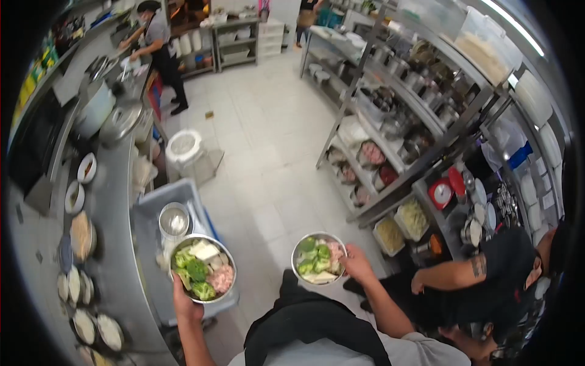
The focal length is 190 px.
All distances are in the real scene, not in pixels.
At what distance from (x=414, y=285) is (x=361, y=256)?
1.137ft

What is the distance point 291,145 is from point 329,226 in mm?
874

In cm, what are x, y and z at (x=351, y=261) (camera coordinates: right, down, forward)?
(16.9, 23.2, 46.9)

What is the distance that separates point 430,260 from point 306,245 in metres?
1.00

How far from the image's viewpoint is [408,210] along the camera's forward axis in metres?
1.00

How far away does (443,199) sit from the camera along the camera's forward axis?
0.74 metres

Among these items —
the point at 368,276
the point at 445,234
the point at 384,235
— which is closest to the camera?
the point at 368,276

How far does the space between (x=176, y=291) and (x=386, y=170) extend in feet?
4.01

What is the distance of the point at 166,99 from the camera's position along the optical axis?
1825 mm

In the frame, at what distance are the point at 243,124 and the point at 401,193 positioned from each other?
6.620ft

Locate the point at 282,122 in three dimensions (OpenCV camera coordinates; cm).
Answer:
(-9.8, -63.4, 204.5)

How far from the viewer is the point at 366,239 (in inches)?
58.50

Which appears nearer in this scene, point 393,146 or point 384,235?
point 393,146

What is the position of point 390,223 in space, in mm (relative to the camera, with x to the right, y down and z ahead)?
(820, 364, 1356)

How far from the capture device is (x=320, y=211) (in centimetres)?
156.6

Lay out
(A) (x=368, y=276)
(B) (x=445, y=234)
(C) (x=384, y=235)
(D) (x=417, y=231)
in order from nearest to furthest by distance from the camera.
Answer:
1. (A) (x=368, y=276)
2. (B) (x=445, y=234)
3. (D) (x=417, y=231)
4. (C) (x=384, y=235)

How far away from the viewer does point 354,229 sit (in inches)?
60.44

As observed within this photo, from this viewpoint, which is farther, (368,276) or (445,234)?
(445,234)

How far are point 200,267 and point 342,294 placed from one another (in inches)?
42.10

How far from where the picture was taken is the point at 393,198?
2.03m

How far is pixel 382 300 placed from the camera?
1.218 ft

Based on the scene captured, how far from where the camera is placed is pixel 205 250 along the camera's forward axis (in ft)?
1.23
